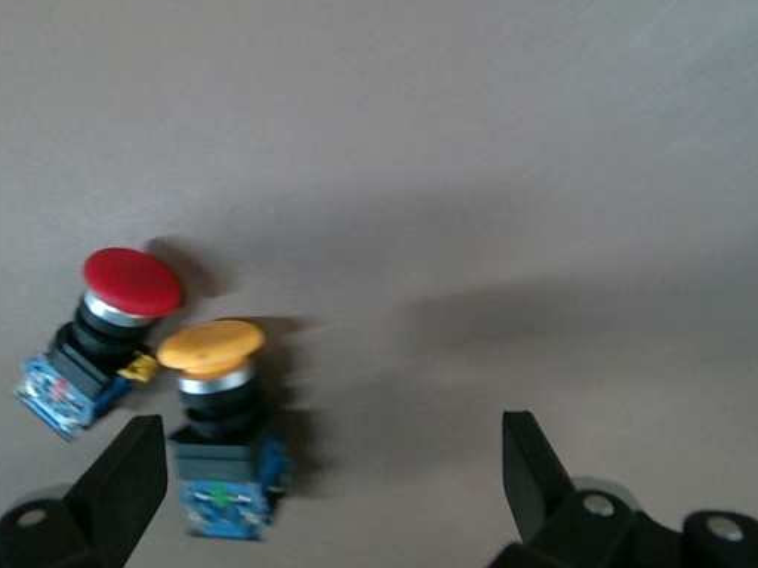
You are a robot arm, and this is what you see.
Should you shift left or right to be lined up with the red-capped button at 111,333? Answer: Left.
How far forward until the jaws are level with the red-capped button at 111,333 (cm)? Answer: 5.8cm.
